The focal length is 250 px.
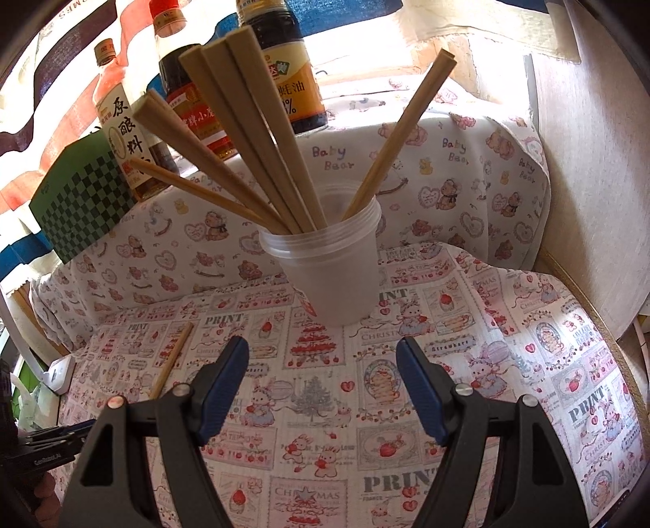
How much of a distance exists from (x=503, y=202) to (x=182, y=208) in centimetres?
38.4

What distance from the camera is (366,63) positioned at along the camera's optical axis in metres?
0.275

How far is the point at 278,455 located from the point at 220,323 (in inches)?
6.49

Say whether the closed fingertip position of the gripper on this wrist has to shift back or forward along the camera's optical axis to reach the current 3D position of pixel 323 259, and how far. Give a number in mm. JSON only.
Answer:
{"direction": "forward", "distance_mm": 36}

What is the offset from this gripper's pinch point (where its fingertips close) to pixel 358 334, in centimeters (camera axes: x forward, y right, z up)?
(8.1, 3.0, -1.6)

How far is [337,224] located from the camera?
153 millimetres

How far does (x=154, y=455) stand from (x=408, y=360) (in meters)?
0.239

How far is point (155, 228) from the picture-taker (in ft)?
0.825

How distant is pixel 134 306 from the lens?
0.336 m

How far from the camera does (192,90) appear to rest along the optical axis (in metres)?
0.178

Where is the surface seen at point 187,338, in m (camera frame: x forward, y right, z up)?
(0.256, -0.160, -0.075)

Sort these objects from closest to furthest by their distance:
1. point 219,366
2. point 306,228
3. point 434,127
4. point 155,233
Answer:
1. point 219,366
2. point 306,228
3. point 434,127
4. point 155,233

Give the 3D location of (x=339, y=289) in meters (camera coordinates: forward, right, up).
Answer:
(0.192, 0.013, -0.012)

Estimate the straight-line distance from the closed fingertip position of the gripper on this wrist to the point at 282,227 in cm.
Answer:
7.6

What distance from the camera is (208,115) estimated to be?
0.202m

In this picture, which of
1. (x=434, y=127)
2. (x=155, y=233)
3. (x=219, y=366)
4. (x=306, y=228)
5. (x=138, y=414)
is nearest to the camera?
(x=138, y=414)

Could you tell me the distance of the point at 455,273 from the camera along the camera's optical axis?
0.219 metres

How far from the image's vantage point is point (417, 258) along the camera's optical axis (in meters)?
0.263

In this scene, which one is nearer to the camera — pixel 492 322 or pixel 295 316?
pixel 492 322

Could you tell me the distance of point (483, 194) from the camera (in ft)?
0.712

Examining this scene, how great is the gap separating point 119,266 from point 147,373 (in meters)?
0.170

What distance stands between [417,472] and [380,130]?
273 millimetres

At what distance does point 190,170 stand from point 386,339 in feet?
0.966

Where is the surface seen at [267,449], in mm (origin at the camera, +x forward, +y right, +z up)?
(147, -40, -128)

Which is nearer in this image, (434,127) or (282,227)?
(282,227)

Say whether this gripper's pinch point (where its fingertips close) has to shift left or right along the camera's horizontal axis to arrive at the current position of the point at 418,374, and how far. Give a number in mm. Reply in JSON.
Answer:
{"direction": "right", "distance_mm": 36}

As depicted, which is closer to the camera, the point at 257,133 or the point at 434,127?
the point at 257,133
